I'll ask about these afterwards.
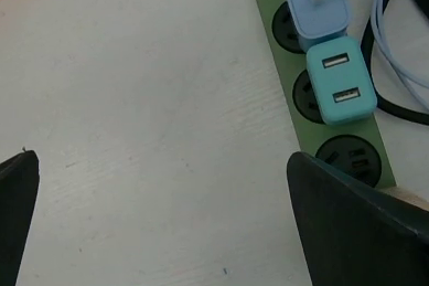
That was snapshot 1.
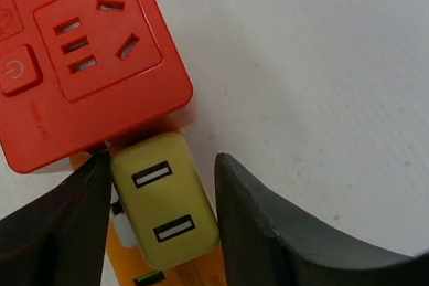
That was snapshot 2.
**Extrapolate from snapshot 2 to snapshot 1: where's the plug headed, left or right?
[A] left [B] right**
[B] right

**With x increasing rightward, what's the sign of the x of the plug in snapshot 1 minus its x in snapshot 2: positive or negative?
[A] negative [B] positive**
[B] positive

